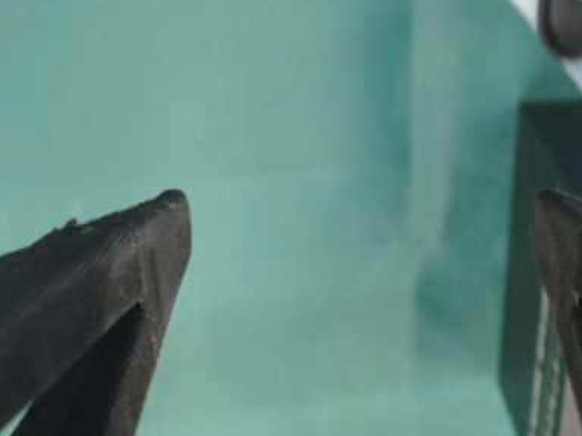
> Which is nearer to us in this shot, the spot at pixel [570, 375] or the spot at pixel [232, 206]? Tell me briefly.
The spot at pixel [570, 375], I think.
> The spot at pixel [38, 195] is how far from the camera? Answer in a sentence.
The depth is 38.8 centimeters.
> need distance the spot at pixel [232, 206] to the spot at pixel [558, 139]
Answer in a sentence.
That's roughly 13.2 centimeters.
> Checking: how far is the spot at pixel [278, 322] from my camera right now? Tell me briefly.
Somewhere near 42.6 centimeters.
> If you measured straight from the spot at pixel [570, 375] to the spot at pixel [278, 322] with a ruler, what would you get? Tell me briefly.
Looks like 29.2 centimeters.
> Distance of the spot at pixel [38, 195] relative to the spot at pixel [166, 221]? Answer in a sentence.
The distance is about 24.7 centimeters.
